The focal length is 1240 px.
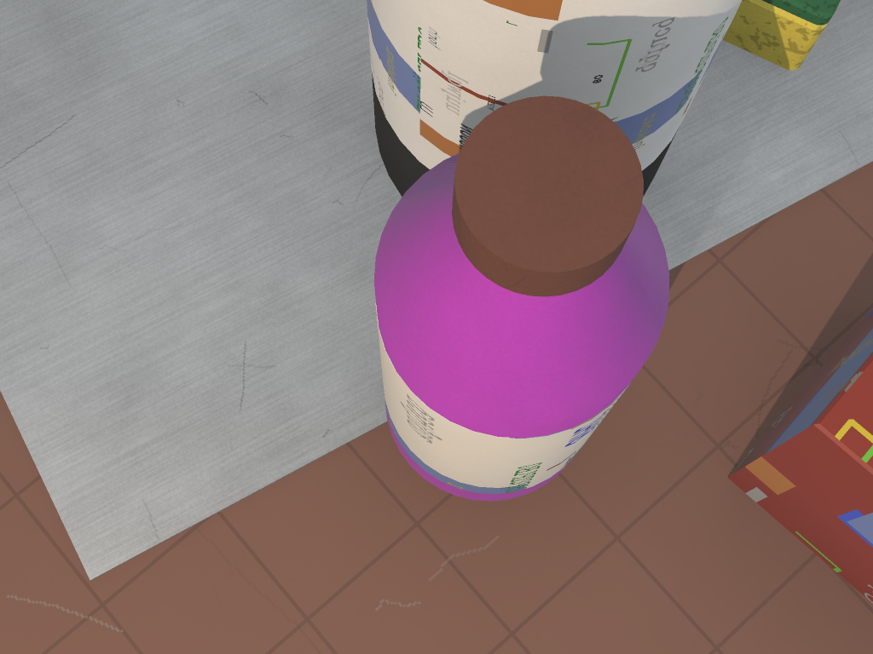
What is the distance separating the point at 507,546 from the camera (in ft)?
1.121

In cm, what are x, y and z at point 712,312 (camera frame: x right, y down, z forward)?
(8.0, -0.4, 36.1)

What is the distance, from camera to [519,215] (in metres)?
0.195

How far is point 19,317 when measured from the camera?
1.166 ft

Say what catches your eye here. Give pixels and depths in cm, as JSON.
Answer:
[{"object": "bottle", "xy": [517, 298], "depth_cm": 21.1}]

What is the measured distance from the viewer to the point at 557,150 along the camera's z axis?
19.8 cm

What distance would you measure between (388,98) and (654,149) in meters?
0.069

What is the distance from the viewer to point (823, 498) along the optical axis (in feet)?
0.997

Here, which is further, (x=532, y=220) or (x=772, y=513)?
(x=772, y=513)

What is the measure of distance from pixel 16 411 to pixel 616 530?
17.1 cm

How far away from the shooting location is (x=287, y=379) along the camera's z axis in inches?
13.86

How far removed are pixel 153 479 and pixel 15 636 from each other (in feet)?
0.179

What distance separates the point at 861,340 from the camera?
0.320 meters

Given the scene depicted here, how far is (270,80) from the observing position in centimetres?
37.7

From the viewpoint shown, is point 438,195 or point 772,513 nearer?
point 438,195

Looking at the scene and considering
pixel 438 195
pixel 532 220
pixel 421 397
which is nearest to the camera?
pixel 532 220

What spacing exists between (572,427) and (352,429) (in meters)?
0.110

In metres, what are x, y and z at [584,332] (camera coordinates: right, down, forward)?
(0.026, 0.001, 0.220)
